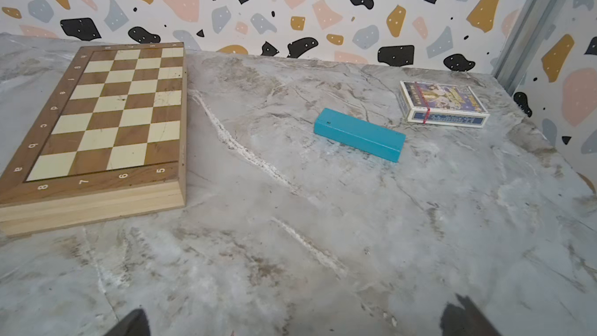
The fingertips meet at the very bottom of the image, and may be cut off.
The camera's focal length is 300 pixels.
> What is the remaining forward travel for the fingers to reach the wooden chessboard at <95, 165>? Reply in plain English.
About 131 millimeters, forward only.
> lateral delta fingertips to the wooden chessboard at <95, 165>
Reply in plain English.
152 millimeters to the left to line up with the wooden chessboard at <95, 165>.
